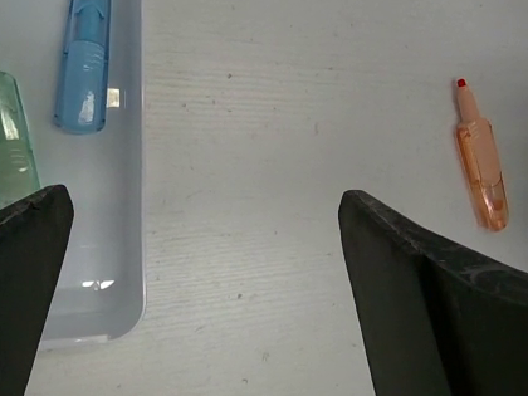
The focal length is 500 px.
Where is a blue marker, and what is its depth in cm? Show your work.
Location: (81, 111)
Opposite edges: (63, 53), (109, 57)
Apparent size = √((109 − 63)² + (57 − 53)²) = 46 px
Physical size ≈ 2.4 cm
Depth = focal length × physical size ÷ apparent size = 500 × 2.4 ÷ 46 = 26.1 cm
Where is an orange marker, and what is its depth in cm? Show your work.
Location: (474, 132)
Opposite edges: (460, 79), (498, 230)
Apparent size = √((498 − 460)² + (230 − 79)²) = 156 px
Physical size ≈ 11.7 cm
Depth = focal length × physical size ÷ apparent size = 500 × 11.7 ÷ 156 = 37.5 cm
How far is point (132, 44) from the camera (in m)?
0.277
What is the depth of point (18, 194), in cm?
25.3
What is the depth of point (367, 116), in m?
0.339
